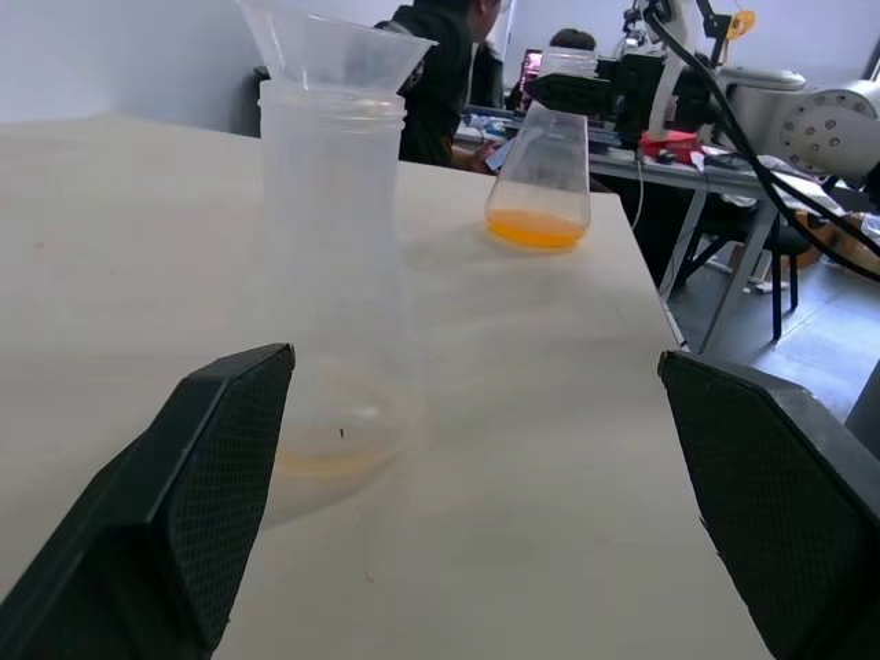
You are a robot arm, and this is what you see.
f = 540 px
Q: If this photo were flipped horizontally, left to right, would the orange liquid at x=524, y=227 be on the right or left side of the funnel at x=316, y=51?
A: left
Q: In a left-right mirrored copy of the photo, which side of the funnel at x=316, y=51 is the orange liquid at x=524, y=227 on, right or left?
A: left
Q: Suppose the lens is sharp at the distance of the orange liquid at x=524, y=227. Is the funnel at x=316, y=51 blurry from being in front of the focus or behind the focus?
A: in front of the focus
